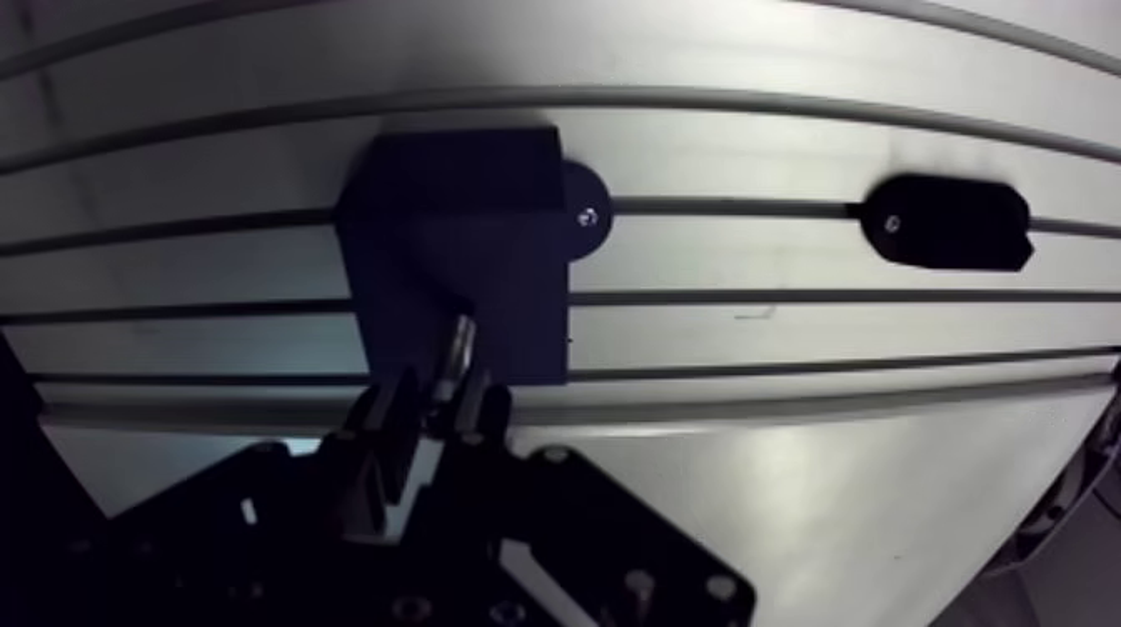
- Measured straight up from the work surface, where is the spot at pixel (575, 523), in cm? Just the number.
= 18
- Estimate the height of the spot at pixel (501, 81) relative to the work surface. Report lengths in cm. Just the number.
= 0
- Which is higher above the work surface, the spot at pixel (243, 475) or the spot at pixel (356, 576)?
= spot at pixel (356, 576)
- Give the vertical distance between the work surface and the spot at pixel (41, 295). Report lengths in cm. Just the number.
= 0
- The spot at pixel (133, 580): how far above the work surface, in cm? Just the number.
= 20
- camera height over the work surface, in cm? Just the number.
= 24
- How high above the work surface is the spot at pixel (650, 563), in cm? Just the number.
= 19
